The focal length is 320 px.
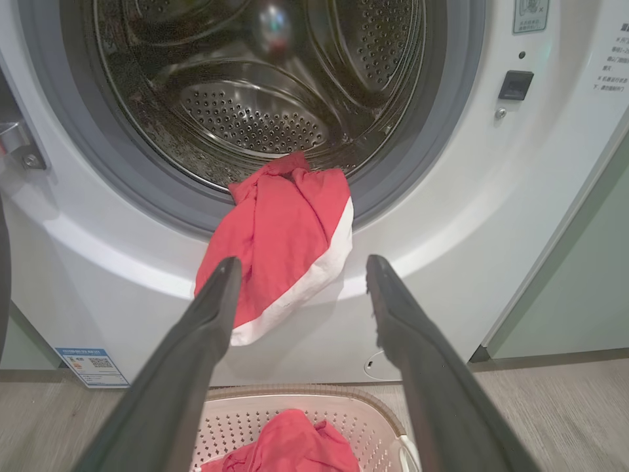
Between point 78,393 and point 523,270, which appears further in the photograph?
point 78,393

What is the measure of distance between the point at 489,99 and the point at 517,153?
2.32 inches

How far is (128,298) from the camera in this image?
36.7cm

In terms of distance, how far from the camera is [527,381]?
58.0cm

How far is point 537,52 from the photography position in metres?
0.235

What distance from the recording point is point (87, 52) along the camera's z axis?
24.3cm

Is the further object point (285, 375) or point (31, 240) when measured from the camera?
point (285, 375)

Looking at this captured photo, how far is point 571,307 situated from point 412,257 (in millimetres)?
265

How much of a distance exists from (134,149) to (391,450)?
0.425 meters

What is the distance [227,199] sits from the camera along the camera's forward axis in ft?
1.228

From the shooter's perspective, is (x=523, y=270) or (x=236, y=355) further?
(x=236, y=355)

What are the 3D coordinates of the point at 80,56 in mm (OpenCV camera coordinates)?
(-179, -137, 235)

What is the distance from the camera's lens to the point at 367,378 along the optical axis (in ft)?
1.722

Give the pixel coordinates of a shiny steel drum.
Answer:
[256, 111]

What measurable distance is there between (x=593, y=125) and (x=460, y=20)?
0.145m

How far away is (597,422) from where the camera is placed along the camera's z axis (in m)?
0.525

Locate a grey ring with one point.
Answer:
(105, 154)

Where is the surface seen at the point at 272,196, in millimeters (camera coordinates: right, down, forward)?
(-44, -41, 341)

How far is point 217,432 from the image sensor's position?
417mm
